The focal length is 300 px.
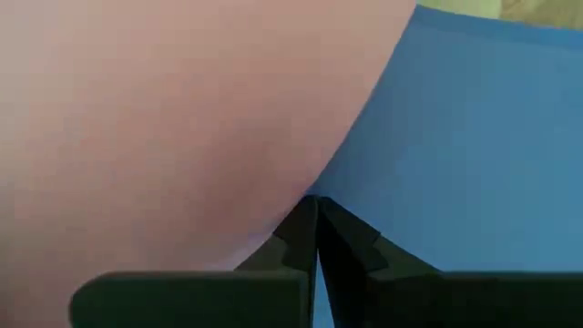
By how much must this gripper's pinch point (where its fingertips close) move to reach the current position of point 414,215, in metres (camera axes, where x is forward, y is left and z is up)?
(0.001, -0.036, 0.000)

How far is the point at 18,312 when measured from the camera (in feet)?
0.344

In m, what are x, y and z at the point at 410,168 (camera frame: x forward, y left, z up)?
(0.110, -0.045, -0.001)

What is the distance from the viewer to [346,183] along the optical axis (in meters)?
0.109

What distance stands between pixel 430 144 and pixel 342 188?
0.120 feet

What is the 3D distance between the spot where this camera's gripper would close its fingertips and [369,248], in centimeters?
4.2

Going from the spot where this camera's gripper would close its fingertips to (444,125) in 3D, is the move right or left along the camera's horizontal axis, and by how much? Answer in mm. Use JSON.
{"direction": "right", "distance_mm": 47}

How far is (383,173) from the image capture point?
0.358 feet

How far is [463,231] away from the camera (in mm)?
112

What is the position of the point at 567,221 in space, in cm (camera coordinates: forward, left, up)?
(11.4, -10.8, -2.2)

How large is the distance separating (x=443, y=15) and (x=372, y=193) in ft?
0.228

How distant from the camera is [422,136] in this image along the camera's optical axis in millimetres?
109

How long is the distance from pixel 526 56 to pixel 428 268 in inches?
3.91

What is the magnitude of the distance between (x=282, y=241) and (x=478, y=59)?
99mm

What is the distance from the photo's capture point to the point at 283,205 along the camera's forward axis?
0.354 feet

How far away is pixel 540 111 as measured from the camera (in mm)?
111

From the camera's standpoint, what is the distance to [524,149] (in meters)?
0.112

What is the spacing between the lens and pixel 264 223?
0.354ft

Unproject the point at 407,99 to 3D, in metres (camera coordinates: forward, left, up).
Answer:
(0.108, -0.043, 0.024)

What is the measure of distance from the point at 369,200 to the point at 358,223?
0.030 meters
